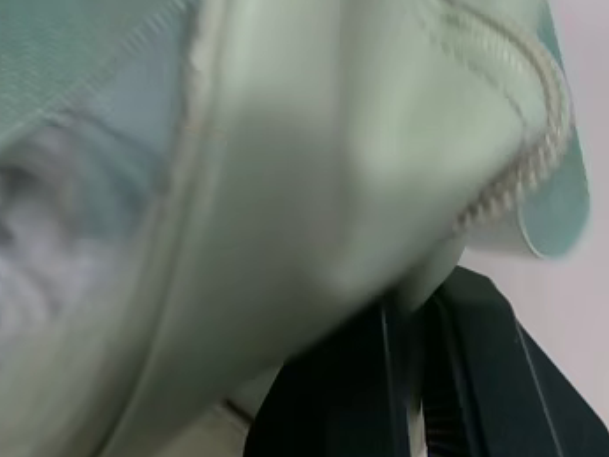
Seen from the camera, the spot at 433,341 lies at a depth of 7.1 centimeters.
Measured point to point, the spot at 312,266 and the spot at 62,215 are 8.9 centimeters apart.
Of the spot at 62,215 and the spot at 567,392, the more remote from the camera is the spot at 62,215.
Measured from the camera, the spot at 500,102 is 7.1 centimeters away.
